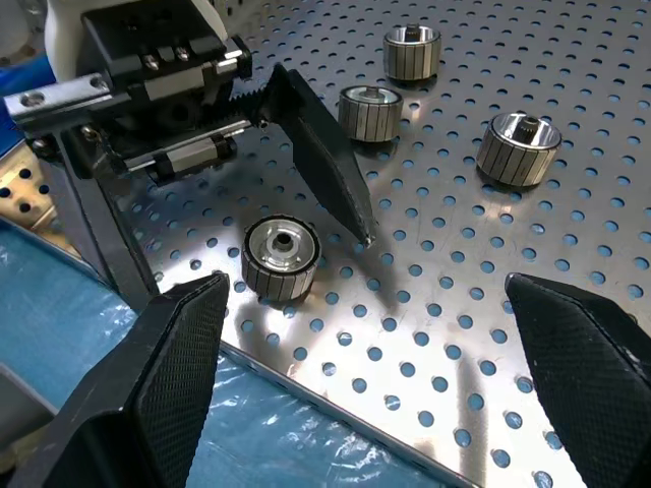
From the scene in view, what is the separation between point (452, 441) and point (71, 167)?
0.156 meters

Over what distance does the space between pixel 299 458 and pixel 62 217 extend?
4.66 inches

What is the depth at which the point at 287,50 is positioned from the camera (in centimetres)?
29.4

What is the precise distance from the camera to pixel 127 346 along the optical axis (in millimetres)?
66

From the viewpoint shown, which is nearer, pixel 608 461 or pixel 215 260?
pixel 608 461

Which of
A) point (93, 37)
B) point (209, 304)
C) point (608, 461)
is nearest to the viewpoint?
point (608, 461)

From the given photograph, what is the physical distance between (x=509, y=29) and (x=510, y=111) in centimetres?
8.2

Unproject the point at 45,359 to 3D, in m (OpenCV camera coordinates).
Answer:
(-0.125, 0.052, 0.176)

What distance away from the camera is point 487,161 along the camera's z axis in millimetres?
199

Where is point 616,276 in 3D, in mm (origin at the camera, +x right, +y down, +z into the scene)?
(128, 14, 172)

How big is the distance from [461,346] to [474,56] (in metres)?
0.200

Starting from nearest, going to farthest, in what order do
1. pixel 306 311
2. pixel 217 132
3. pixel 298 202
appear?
pixel 217 132, pixel 306 311, pixel 298 202

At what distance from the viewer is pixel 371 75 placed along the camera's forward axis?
26.5 centimetres

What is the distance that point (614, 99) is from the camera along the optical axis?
0.227 m

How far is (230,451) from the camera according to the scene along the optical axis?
153mm

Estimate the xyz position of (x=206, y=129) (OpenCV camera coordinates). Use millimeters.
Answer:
(-44, -43, 149)

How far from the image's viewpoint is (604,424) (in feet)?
0.215

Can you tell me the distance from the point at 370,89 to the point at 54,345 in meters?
0.200

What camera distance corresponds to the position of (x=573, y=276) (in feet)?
0.571

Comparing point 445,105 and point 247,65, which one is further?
point 445,105

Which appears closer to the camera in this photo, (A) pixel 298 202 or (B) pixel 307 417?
(B) pixel 307 417

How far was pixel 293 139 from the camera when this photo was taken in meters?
0.156

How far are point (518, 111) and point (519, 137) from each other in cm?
5.0
